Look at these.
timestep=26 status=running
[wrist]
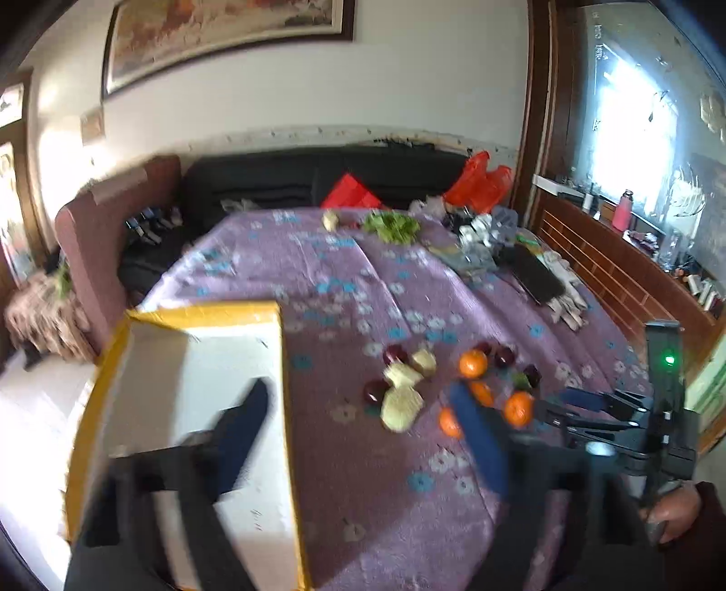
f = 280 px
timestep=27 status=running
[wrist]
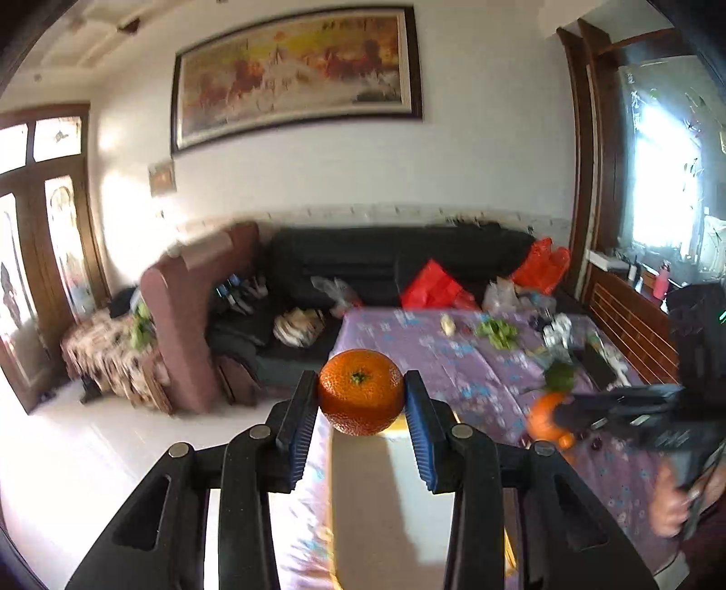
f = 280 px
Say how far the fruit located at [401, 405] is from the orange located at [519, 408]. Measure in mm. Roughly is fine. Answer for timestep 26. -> 128 mm
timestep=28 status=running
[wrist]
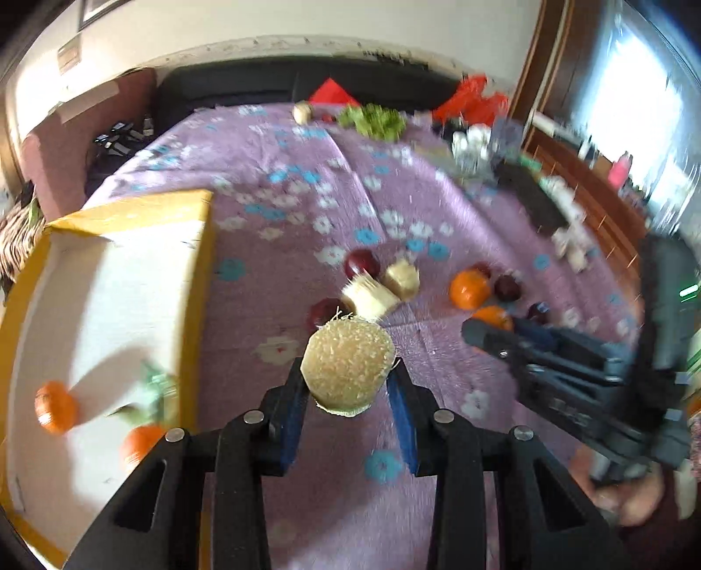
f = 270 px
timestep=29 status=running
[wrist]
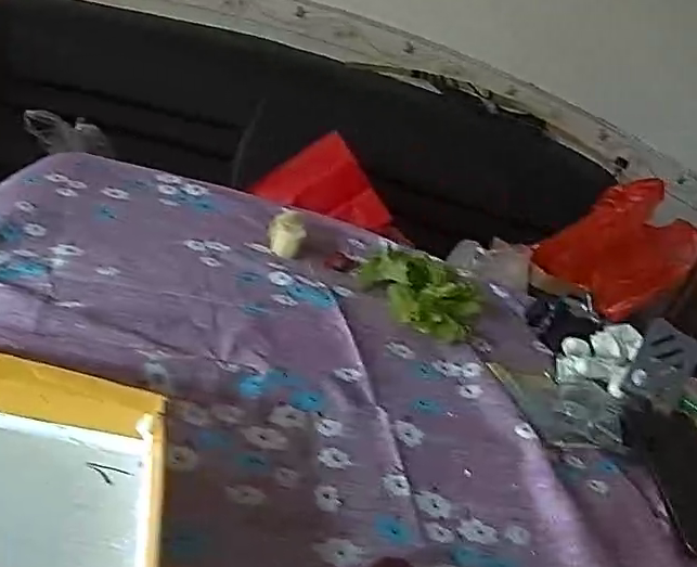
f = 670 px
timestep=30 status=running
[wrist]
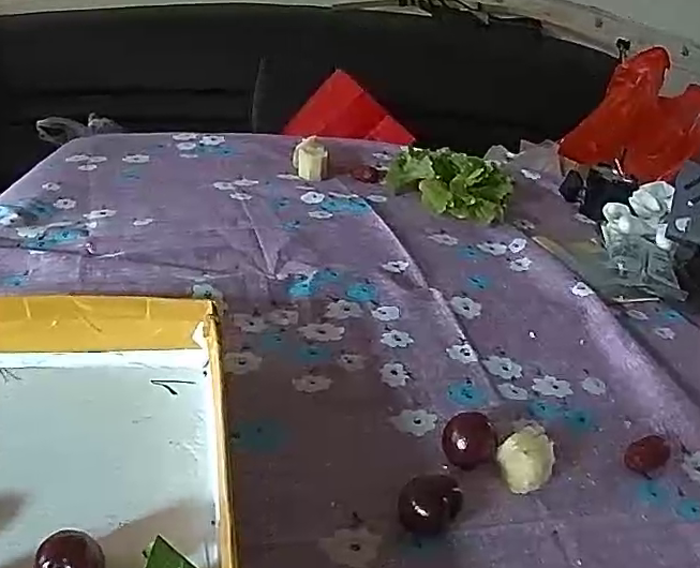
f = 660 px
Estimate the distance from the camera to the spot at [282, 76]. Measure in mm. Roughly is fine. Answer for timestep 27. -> Somewhere near 1383 mm.
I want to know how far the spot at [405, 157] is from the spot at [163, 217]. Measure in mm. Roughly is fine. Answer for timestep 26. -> The distance is about 1408 mm.
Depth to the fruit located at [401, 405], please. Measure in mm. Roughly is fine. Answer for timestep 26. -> About 248 mm.
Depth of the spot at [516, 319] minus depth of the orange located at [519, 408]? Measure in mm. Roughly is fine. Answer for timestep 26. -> It's 158 mm deeper.
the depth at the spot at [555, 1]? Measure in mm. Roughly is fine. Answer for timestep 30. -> The spot at [555, 1] sits about 1699 mm away.
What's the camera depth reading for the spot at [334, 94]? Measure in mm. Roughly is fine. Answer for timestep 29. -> 1569 mm.
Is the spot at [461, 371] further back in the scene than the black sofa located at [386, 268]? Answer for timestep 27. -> no
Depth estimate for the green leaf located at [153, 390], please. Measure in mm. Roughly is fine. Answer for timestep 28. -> Maybe 133 mm.
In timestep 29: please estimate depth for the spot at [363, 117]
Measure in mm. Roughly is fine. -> Maybe 1581 mm.
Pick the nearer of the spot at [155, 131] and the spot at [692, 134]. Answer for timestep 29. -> The spot at [155, 131] is closer.
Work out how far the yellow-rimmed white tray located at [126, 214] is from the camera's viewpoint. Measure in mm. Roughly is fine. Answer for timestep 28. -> Its depth is about 193 mm.
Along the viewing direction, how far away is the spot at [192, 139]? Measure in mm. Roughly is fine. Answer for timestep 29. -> Roughly 1524 mm.
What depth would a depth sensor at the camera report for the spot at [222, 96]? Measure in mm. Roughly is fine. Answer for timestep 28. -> It's 1005 mm away.
